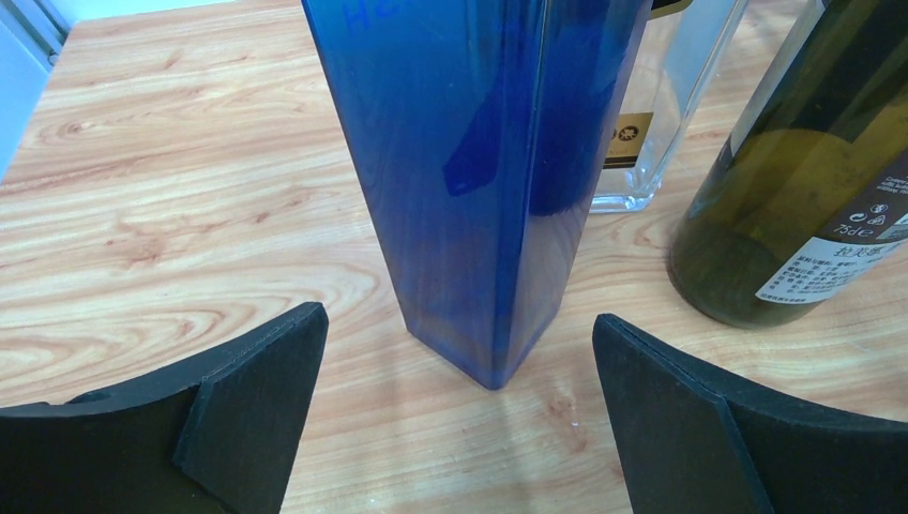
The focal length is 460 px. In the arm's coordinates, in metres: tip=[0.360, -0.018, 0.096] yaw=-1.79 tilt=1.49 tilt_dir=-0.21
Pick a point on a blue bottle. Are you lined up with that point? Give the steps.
Blue bottle: pixel (482, 161)
Where the gripper would land if it went straight down: (472, 404)
Gap right in the picture ≈ 0.008 m
Gap up in the picture ≈ 0.004 m
Picture right, in the arm's axes = (cos(yaw), sin(yaw)) = (cos(-1.79), sin(-1.79)) = (-0.217, -0.976)
Picture up, in the arm's axes = (-sin(yaw), cos(yaw)) = (0.976, -0.217)
Move = gap right * picture right + gap up * picture up = 0.008 * (-0.217, -0.976) + 0.004 * (0.976, -0.217) = (0.002, -0.009) m
New position = tip + move = (0.360, -0.018) + (0.002, -0.009) = (0.362, -0.027) m
Length of the move = sqrt(0.002^2 + (-0.009)^2) = 0.009 m
Lined up (within 0.02 m)? 0.009 < 0.02, so yes
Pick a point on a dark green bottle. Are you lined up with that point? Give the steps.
Dark green bottle: pixel (803, 182)
Where the gripper would land if it went straight down: (472, 404)
Gap right in the picture ≈ 0.116 m
Gap up in the picture ≈ 0.043 m
Picture right, in the arm's axes = (cos(yaw), sin(yaw)) = (cos(-1.79), sin(-1.79)) = (-0.217, -0.976)
Picture up, in the arm's axes = (-sin(yaw), cos(yaw)) = (0.976, -0.217)
Move = gap right * picture right + gap up * picture up = 0.116 * (-0.217, -0.976) + 0.043 * (0.976, -0.217) = (0.017, -0.123) m
New position = tip + move = (0.360, -0.018) + (0.017, -0.123) = (0.377, -0.141) m
Length of the move = sqrt(0.017^2 + (-0.123)^2) = 0.124 m
Lined up (within 0.02 m)? 0.124 >= 0.02, so no
